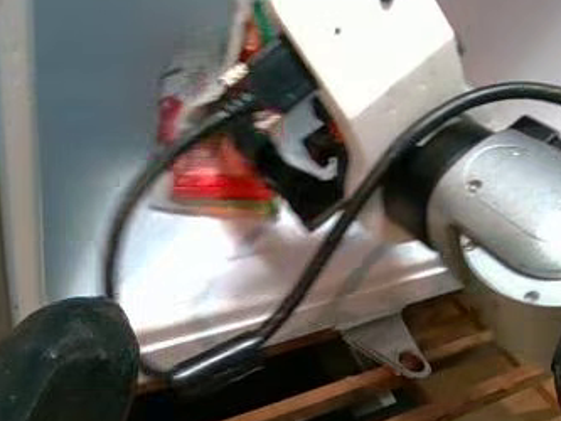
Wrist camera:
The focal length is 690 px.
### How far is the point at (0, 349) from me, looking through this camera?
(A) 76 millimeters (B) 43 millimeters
(A) 76 millimeters

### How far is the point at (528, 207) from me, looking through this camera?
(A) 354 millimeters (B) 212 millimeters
(B) 212 millimeters

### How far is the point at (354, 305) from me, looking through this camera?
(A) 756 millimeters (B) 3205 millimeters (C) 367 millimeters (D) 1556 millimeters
(C) 367 millimeters

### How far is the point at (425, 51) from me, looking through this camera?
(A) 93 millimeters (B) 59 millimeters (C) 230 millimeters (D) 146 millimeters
(C) 230 millimeters

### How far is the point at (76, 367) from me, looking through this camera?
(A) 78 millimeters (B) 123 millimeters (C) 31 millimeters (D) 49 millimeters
(A) 78 millimeters

